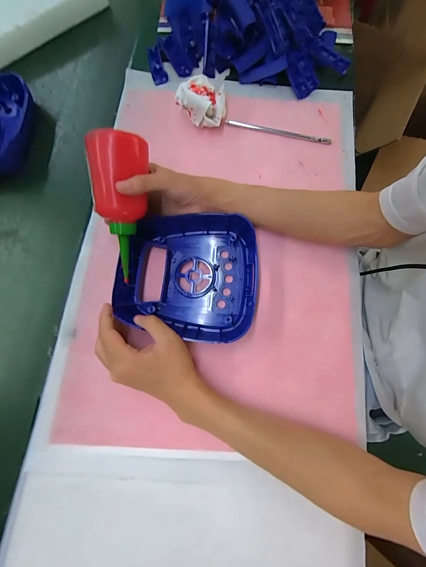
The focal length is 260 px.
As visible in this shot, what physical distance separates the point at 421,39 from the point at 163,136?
3.383 ft

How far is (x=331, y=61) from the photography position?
40.7 cm

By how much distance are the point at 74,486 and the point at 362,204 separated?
19.11 inches

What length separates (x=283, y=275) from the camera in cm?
38.0

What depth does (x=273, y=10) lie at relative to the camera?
1.306 feet

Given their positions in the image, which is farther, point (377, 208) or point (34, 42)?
point (34, 42)

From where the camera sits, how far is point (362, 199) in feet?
1.020

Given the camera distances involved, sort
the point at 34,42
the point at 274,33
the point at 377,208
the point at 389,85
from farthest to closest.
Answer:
the point at 389,85 > the point at 34,42 > the point at 274,33 > the point at 377,208

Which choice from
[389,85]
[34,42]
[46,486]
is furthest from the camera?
[389,85]

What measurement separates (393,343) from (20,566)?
0.523 metres

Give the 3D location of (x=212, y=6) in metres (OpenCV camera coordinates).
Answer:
(0.002, -0.481, 0.409)

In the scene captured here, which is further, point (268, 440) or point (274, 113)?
point (274, 113)

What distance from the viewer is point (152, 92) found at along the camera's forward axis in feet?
1.385

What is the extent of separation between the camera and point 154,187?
0.988 feet

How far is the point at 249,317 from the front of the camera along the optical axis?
35.9cm

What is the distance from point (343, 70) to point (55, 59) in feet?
1.777

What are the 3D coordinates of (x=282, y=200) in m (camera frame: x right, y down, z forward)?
(0.098, -0.115, 0.337)

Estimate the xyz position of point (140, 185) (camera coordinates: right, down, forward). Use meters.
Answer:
(-0.076, -0.112, 0.292)

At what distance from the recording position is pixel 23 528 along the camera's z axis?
345mm

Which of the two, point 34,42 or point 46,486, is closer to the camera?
point 46,486

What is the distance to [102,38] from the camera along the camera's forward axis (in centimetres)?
50.9

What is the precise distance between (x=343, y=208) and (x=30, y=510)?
50.8 cm

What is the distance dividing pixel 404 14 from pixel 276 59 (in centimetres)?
70.1
